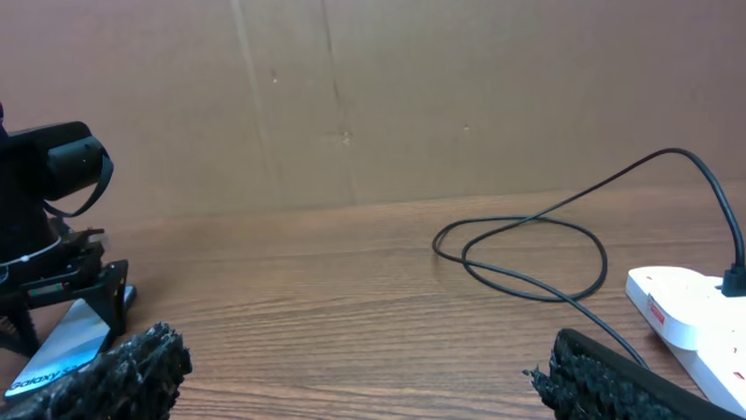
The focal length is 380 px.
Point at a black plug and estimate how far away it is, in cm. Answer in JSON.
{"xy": [734, 278], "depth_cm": 26.8}
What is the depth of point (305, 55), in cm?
57.1
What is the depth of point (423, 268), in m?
0.447
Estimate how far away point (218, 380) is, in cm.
33.6
